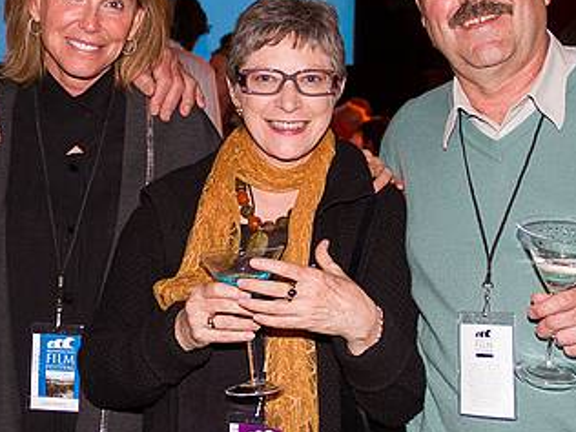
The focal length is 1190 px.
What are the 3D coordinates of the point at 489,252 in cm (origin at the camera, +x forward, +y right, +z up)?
(240, 40, -7)

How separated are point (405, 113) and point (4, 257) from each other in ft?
3.25

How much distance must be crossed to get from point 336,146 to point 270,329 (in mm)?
435

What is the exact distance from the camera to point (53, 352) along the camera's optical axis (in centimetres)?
262

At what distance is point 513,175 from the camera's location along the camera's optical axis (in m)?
2.42

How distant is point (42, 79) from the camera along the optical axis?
112 inches

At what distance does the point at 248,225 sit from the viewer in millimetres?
2444

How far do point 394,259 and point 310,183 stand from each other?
9.2 inches

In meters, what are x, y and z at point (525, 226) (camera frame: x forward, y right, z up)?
(2.27, 0.44, -0.02)

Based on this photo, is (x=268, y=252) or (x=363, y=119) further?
(x=363, y=119)

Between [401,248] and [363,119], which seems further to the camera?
[363,119]

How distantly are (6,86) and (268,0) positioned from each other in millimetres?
725

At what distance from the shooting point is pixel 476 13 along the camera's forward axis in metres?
2.42

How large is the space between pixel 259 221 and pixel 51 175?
1.91ft

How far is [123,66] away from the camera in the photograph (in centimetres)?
288

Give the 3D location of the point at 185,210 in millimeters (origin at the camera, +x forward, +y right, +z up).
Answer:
(2537, -220, 12)

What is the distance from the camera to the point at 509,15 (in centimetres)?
242

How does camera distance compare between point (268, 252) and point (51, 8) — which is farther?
point (51, 8)

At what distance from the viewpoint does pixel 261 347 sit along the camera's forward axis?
2491 mm

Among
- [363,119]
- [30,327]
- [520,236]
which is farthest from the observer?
[363,119]

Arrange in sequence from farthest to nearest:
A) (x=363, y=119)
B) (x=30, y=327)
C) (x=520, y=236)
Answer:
1. (x=363, y=119)
2. (x=30, y=327)
3. (x=520, y=236)

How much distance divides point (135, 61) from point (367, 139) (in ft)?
17.4

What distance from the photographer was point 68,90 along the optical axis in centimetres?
285
